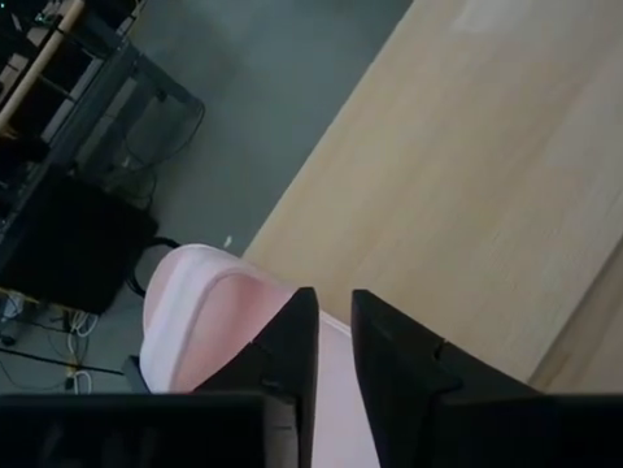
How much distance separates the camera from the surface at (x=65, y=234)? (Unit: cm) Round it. 189 centimetres
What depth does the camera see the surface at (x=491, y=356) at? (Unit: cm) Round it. 19 centimetres
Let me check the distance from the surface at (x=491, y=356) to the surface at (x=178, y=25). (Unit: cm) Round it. 365 centimetres
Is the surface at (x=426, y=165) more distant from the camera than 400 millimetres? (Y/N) N
